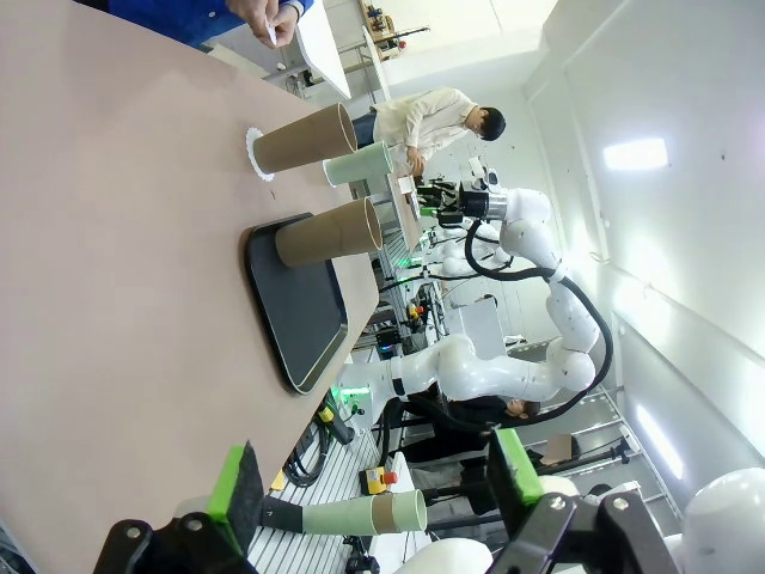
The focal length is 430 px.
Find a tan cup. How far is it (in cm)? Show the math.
Pixel: (347, 230)
Endpoints: (276, 247), (378, 222)
Apparent size = √((378 - 276)² + (247 - 222)²) = 105 px
Actual size ≈ 16.9 cm
Distance = focal length × actual size / apparent size = 430 × 16.9 / 105 = 69.2 cm
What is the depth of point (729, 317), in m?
2.161
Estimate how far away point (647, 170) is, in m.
2.912
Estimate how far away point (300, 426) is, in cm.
61.3
